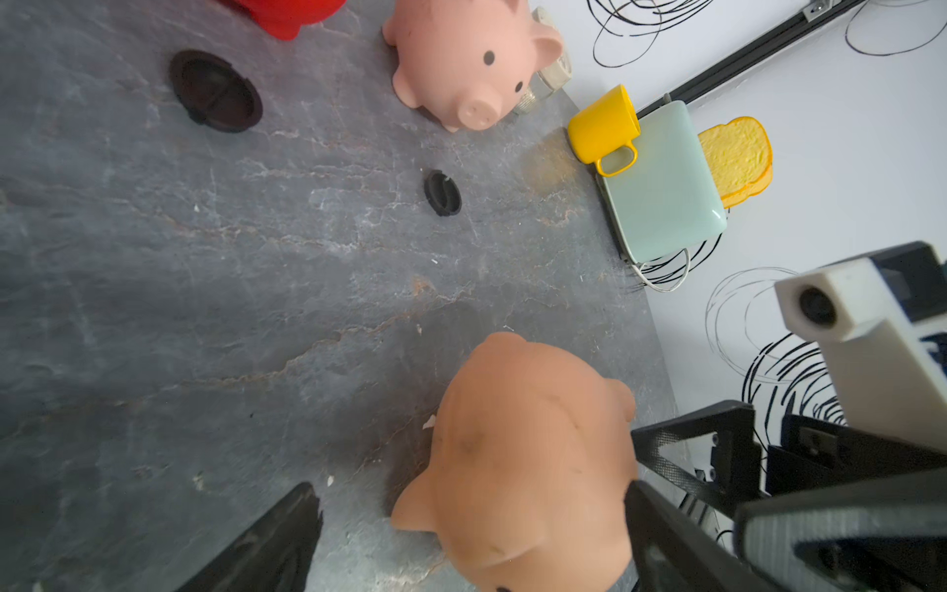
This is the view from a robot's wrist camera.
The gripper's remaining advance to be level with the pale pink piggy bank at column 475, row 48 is 19.9 cm.
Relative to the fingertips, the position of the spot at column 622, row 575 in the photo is lower.
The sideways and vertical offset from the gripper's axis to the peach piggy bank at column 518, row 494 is 1.8 cm to the right and 3.1 cm down.
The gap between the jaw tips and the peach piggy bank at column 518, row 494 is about 4.1 cm.
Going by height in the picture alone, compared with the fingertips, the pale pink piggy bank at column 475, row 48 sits higher.
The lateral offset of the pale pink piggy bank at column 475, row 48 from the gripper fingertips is 0.3 cm to the right.
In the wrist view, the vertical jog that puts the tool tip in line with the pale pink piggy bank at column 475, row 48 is 12.7 cm up.
